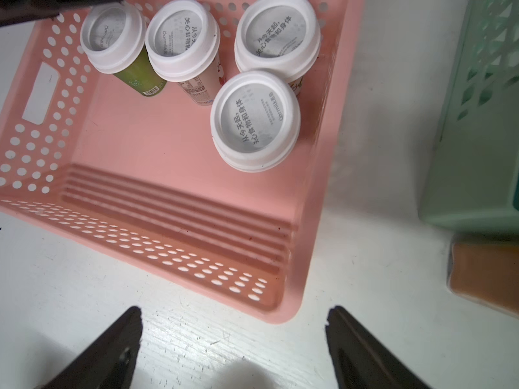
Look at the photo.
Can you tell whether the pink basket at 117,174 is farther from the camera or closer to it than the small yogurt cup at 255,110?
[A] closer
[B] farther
[B]
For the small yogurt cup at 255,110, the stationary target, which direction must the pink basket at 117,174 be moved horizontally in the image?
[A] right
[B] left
[A]
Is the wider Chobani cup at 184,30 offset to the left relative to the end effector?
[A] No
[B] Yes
[B]
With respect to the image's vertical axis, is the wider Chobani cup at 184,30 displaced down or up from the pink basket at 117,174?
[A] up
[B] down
[A]
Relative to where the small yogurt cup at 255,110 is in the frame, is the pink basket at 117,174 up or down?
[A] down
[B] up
[A]
